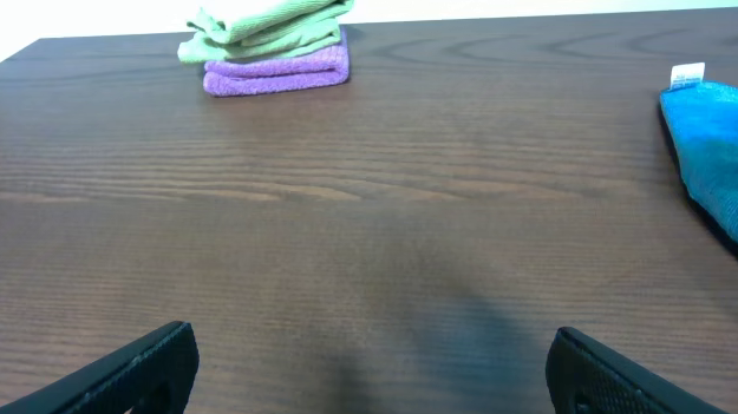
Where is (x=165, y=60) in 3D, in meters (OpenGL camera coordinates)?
(-0.263, 0.189, -0.493)

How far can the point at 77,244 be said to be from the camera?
10.77 inches

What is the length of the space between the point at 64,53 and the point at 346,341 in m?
0.599

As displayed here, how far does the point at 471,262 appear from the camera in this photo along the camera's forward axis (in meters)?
0.240

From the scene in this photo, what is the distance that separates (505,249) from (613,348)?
0.078m

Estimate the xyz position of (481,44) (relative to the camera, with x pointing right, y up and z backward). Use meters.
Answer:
(0.136, 0.197, -0.463)

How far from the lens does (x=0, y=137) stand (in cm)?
38.5

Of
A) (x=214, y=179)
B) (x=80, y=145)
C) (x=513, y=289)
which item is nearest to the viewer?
(x=513, y=289)

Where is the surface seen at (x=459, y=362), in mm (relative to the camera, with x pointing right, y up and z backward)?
(47, -80, -196)

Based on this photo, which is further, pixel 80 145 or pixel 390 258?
pixel 80 145

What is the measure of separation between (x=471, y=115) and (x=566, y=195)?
12.1 cm

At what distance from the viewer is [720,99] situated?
30.5 cm

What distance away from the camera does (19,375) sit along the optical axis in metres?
0.207

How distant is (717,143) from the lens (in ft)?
0.875

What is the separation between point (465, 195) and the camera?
0.927 ft

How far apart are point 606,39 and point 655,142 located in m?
0.209

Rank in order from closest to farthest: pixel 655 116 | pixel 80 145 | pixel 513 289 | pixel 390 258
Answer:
1. pixel 513 289
2. pixel 390 258
3. pixel 655 116
4. pixel 80 145

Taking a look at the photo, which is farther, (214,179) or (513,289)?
(214,179)

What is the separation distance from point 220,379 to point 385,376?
0.086 metres

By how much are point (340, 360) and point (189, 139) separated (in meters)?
0.263

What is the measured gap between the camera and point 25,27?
58.0 cm

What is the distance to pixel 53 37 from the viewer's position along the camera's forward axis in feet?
1.909

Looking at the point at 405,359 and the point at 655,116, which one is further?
the point at 655,116
